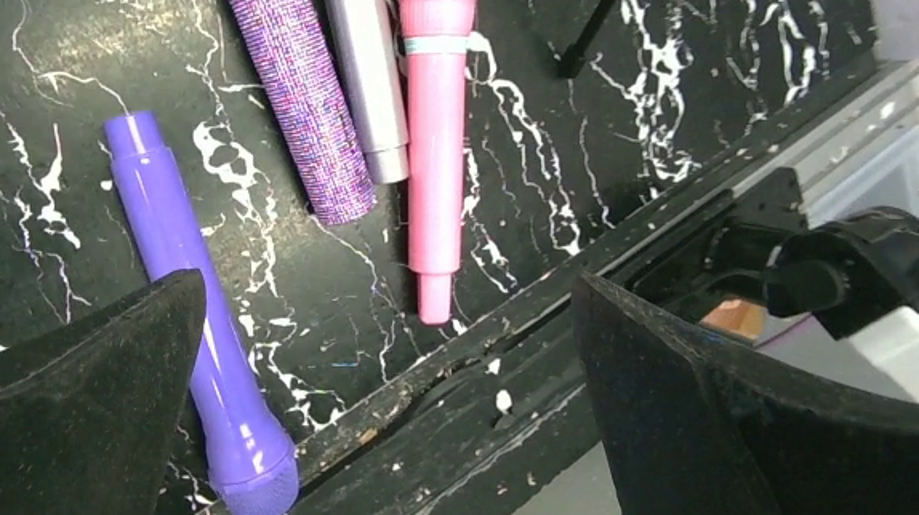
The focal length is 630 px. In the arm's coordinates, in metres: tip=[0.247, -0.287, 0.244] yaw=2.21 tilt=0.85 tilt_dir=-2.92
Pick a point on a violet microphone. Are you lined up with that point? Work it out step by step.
Violet microphone: at (252, 455)
Going straight down, the gripper lands at: (222, 202)
Offset right in the image ~ 0.005 m
Offset up in the image ~ -0.134 m
Image right, in the arm's axes = (cos(yaw), sin(yaw)) = (cos(2.21), sin(2.21)) = (-0.597, 0.803)
Image up, in the arm's axes = (-sin(yaw), cos(yaw)) = (-0.803, -0.597)
Move = offset right * image right + offset up * image up = 0.005 * (-0.597, 0.803) + (-0.134) * (-0.803, -0.597) = (0.105, 0.084) m
New position = tip + move = (0.247, -0.287) + (0.105, 0.084) = (0.352, -0.203) m
Distance to move = sqrt(0.105**2 + 0.084**2) = 0.134 m
Lined up (within 0.02 m)? 0.134 >= 0.02, so no
